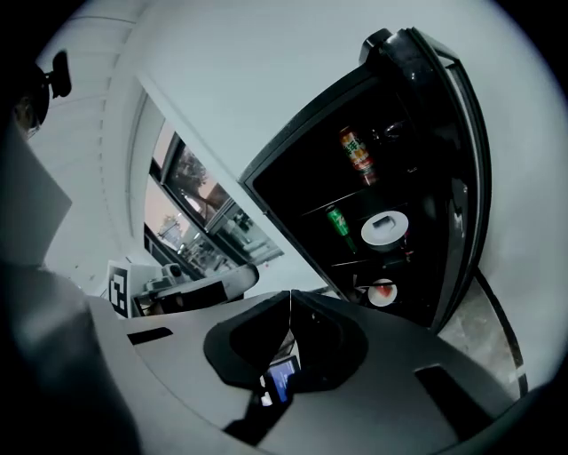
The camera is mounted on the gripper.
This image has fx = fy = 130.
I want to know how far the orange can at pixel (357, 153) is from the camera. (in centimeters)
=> Roughly 28.2 cm from the viewpoint.
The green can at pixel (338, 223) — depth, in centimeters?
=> Roughly 46.2 cm.
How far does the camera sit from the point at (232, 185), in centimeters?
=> About 68.4 cm.
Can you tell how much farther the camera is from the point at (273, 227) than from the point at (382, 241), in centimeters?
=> About 43.6 cm further away.
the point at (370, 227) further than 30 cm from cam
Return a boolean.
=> True
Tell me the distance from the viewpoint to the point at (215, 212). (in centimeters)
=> Depth: 126.8 cm.
